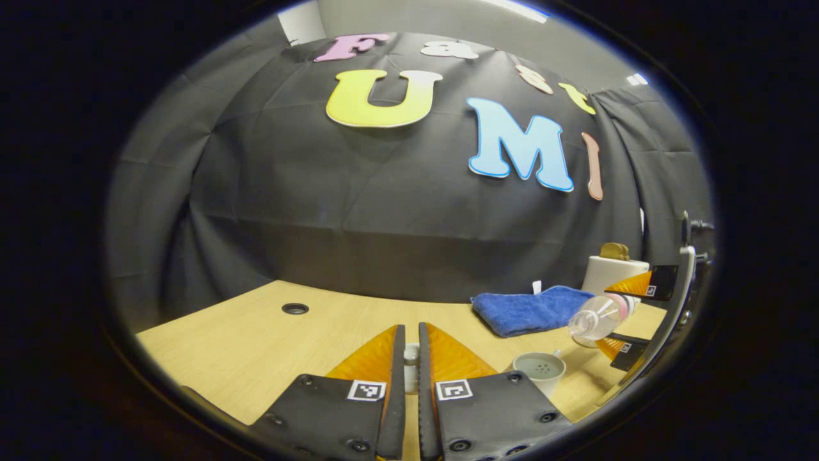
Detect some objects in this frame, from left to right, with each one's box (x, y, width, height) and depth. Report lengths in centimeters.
yellow letter U: [326, 70, 117, 57], 45.6 cm
blue letter M: [466, 98, 107, 94], 49.3 cm
blue towel: [472, 286, 122, 51], 34.7 cm

